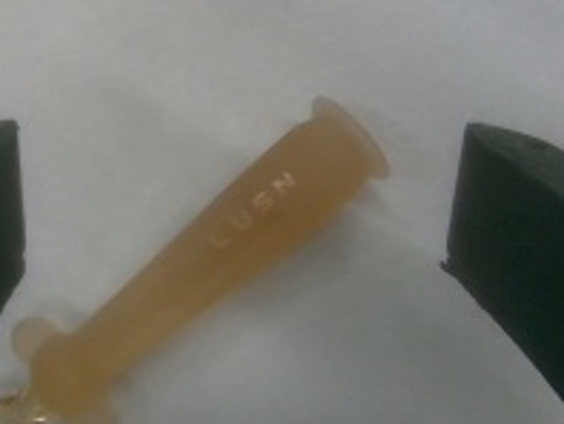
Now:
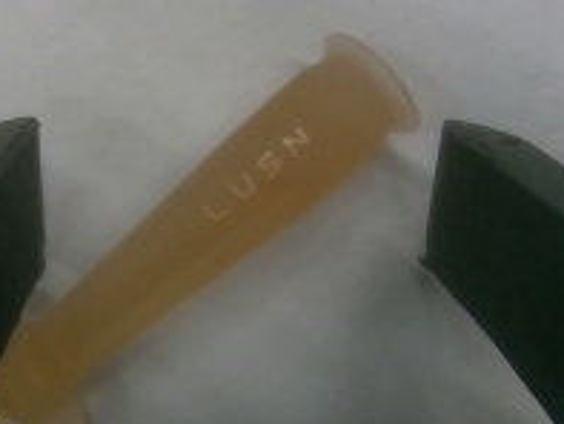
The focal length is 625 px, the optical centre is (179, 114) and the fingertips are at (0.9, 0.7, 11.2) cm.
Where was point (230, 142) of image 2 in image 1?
[233, 186]
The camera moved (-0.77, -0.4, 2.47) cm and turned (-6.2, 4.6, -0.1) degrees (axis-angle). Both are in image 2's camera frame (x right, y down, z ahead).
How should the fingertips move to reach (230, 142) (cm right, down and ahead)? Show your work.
Match in image 1: (233, 186)
Lens distortion: small
With the camera's turn undone = (233, 186) rotated by (6.2, -4.6, 0.1) degrees = (182, 118)
Shift in x = 182 − 230 = -48 px
Pixels from centre = 182 − 179 = 3 px
Depth = (focal length × move right − pixels from centre × move ahead) / shift = (625 × (-0.77) − 3 × 2.47) / (-48) = (-481.25 − 7.41) / (-48) = -488.66 / (-48) = 10.2 cm
Right of the camera = (x − centre x) × depth / focal length = (230 − 179) × 10.2 / 625 = 0.8 cm
Down from the camera = (y − centre y) × depth / focal length = (142 − 114) × 10.2 / 625 = 0.5 cm
From the fingertips = (right, down, depth) − fingertips = (0.8, 0.5, 10.2) − (0.9, 0.7, 11.2) = (-0.1, -0.2, -1.0) cm
Would closing now pinch that exact spot? yes
